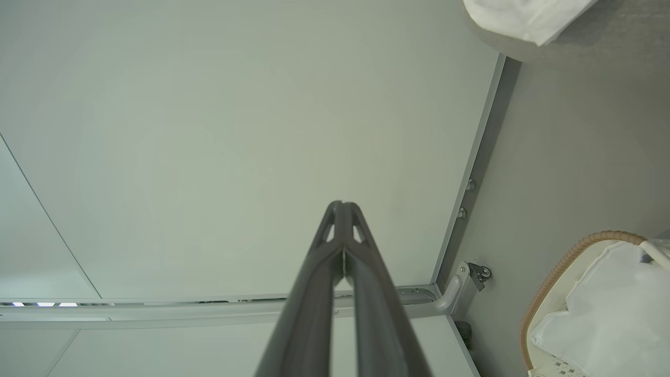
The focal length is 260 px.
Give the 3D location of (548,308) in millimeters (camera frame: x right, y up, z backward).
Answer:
(335, -188, -388)

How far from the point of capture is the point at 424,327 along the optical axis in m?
0.760

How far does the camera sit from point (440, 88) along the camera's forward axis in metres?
0.586

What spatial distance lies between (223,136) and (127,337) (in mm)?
630

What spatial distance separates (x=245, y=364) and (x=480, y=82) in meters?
0.903

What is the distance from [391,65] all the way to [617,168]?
44.0cm

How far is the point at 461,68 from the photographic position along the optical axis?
568 millimetres

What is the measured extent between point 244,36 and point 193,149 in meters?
0.278

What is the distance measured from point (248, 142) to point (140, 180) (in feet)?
0.960

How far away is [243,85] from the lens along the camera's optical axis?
55.3cm

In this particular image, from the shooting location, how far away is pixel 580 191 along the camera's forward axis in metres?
0.458

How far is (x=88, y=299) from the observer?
789mm

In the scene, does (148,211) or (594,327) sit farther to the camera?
(148,211)

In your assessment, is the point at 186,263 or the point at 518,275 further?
the point at 186,263

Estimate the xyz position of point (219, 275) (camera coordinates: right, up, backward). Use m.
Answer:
(-0.364, -0.277, -0.806)

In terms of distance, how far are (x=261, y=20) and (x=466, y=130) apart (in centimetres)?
53.0

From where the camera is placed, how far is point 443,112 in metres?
0.615

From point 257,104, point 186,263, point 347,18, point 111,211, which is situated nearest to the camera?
point 347,18

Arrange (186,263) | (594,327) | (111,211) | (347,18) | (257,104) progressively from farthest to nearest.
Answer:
(186,263) → (111,211) → (257,104) → (347,18) → (594,327)

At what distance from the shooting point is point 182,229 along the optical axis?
2.317 ft

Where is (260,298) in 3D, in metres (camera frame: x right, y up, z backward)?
(-0.250, -0.374, -0.867)

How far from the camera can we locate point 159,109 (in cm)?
55.3

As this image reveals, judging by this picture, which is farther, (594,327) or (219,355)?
(219,355)
